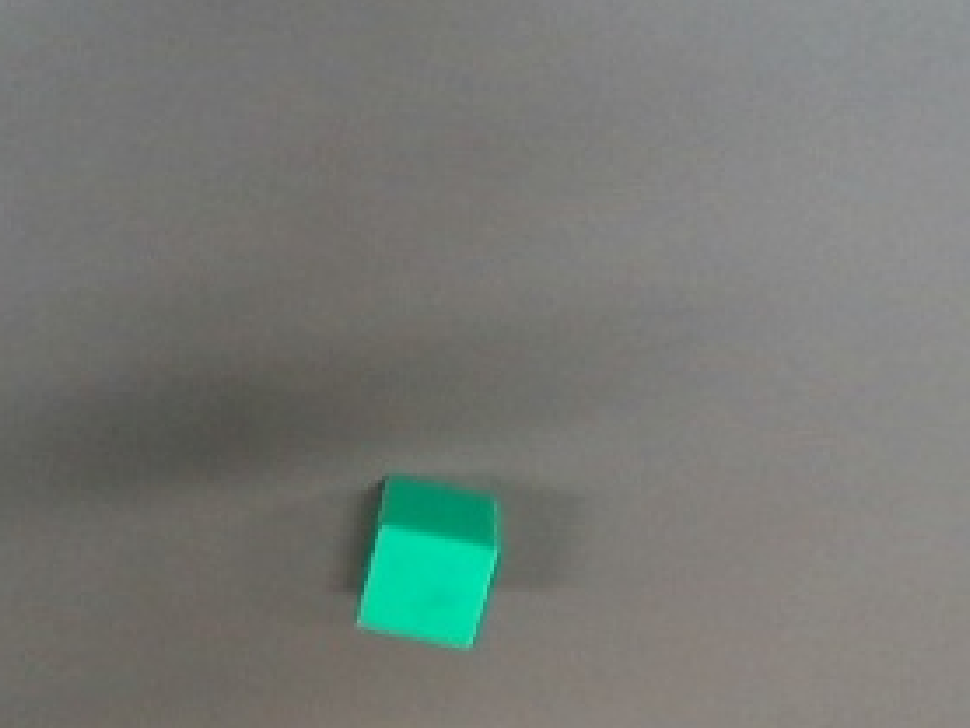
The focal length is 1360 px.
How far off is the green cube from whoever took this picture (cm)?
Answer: 40.2 cm from the camera.
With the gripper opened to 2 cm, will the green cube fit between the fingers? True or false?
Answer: false
